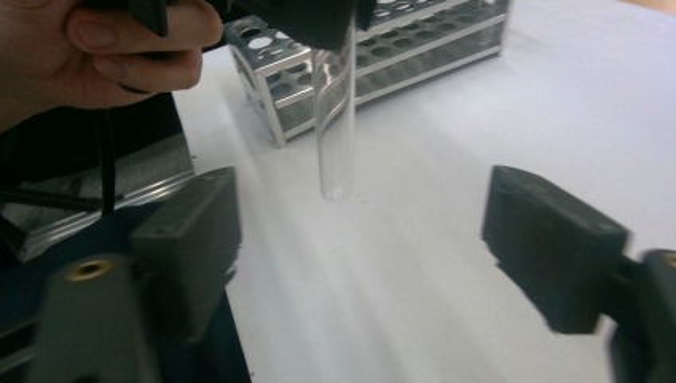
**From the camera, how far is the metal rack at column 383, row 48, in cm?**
~29.6 cm

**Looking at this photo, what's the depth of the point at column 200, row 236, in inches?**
~3.0 in

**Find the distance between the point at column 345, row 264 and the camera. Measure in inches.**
~8.3 in

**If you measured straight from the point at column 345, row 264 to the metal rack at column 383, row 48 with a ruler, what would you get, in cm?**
~19.0 cm

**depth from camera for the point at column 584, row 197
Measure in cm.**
~21.9 cm

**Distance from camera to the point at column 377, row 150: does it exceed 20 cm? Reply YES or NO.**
YES

